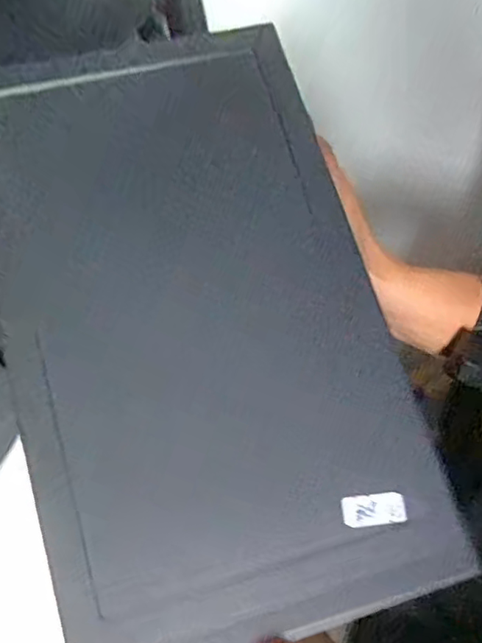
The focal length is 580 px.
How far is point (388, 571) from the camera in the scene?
0.228 metres

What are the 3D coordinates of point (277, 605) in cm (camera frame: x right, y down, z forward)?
(1.4, 11.9, 22.5)

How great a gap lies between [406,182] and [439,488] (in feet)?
2.706

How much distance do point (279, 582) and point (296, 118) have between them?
0.239 m

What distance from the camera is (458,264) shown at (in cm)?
106.0

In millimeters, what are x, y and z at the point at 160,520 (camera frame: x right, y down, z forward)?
(-36, 91, 259)

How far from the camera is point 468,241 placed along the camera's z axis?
3.366ft

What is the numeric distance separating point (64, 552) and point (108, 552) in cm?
1.7

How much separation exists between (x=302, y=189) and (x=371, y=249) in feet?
0.374

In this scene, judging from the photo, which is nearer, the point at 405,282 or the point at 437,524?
the point at 437,524

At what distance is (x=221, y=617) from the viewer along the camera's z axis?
0.226 metres

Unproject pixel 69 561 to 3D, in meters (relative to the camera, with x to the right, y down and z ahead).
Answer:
(-0.070, 0.100, 0.239)

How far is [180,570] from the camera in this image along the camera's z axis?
0.783ft

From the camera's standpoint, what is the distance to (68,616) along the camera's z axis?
0.749ft

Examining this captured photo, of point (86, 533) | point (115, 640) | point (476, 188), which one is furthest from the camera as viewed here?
point (476, 188)

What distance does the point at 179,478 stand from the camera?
279mm

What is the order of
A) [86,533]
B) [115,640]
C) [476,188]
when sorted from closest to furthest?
1. [115,640]
2. [86,533]
3. [476,188]

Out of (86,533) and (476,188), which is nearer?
(86,533)

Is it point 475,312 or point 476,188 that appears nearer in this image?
point 475,312

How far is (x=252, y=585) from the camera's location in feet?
0.757

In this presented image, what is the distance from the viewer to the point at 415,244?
1.069 metres

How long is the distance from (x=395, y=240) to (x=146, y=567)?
0.919 meters

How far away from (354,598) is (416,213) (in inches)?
35.23
